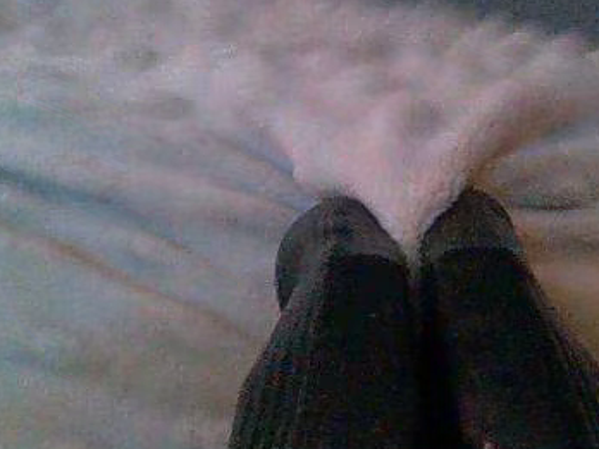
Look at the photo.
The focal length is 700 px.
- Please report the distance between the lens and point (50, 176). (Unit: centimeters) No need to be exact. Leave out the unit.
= 12
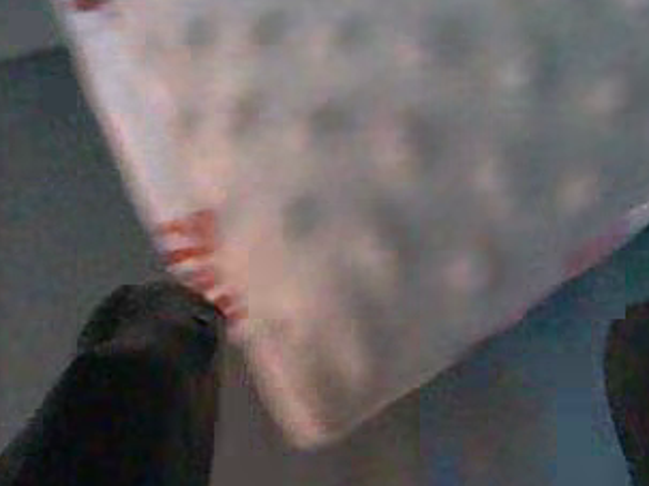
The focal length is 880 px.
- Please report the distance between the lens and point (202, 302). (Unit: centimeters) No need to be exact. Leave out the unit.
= 10
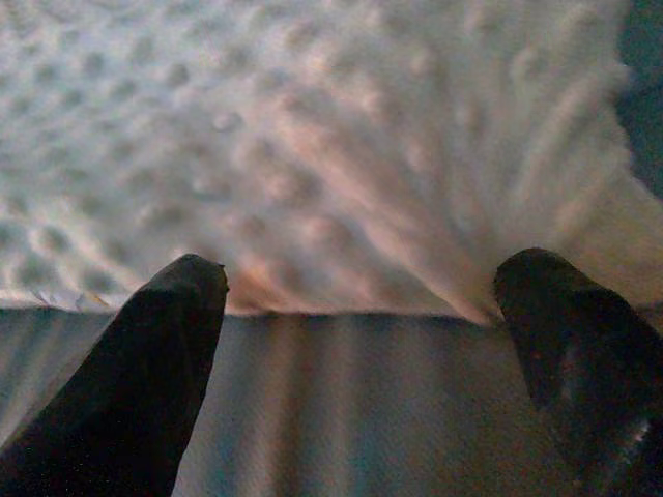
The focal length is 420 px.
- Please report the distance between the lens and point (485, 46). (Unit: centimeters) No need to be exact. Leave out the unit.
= 11
